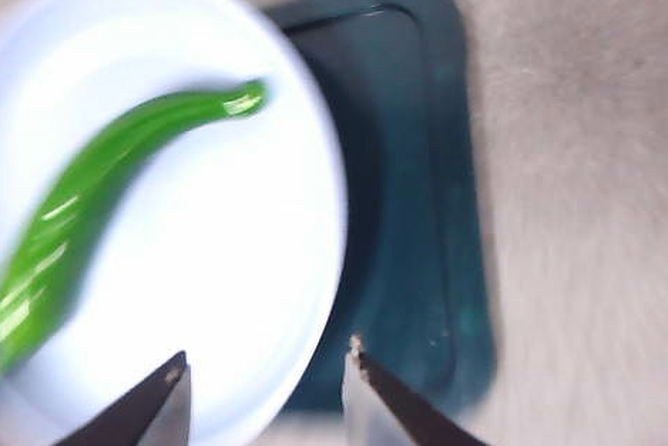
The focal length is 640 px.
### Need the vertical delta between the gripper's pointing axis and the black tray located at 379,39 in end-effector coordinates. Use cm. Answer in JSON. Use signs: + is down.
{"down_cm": -5.7}

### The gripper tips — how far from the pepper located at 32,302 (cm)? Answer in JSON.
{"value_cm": 17.8}

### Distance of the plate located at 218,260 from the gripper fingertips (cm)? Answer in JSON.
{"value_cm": 14.2}

